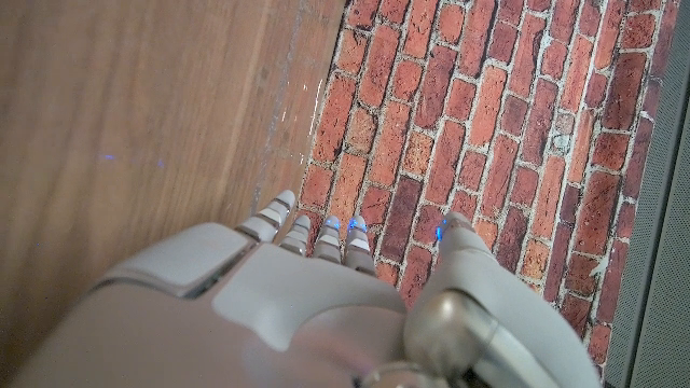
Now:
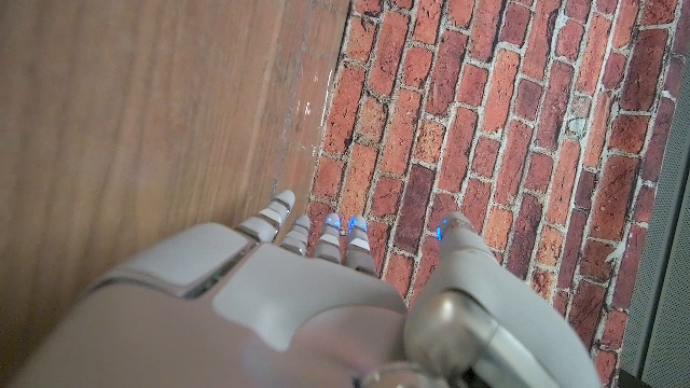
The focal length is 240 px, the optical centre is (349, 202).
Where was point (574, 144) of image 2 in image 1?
[558, 160]
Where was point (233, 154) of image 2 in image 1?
[207, 162]
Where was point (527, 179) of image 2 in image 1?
[513, 193]
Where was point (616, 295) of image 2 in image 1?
[600, 310]
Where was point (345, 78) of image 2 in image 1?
[336, 88]
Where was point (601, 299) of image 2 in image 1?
[585, 313]
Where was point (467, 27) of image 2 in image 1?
[456, 43]
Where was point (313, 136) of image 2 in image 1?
[301, 144]
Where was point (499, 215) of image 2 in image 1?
[484, 227]
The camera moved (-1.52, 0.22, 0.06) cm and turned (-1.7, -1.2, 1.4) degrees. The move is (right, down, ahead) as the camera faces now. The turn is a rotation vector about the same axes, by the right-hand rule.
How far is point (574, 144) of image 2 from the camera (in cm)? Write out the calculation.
In image 1: (558, 160)
Lens distortion: small
With the camera's turn undone = (558, 160) rotated by (1.7, 1.2, -1.4) degrees = (567, 146)
Shift in x = 567 - 574 = -7 px, too small to triangulate
Depth: about 57.0 cm
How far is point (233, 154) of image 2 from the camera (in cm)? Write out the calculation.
In image 1: (207, 162)
Lens distortion: small
With the camera's turn undone = (207, 162) rotated by (1.7, 1.2, -1.4) degrees = (212, 159)
Shift in x = 212 - 233 = -21 px
Pixels from centre = 212 - 349 = -137 px
Depth = (focal length * move right - pixels from centre * move ahead) / shift = (240 * (-1.52) - (-137) * 0.06) / (-21) = (-364.8 - (-8.22)) / (-21) = -356.58 / (-21) = 17.0 cm
